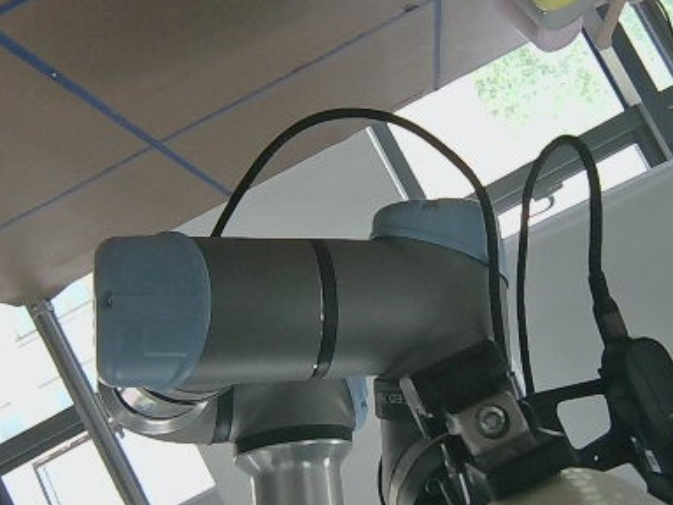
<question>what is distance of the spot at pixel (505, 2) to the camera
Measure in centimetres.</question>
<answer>85.5</answer>
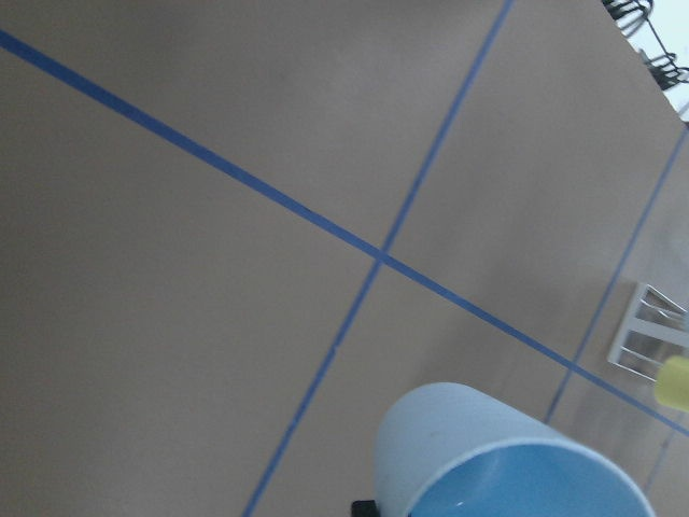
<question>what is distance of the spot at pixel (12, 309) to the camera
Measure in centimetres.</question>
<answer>34.8</answer>
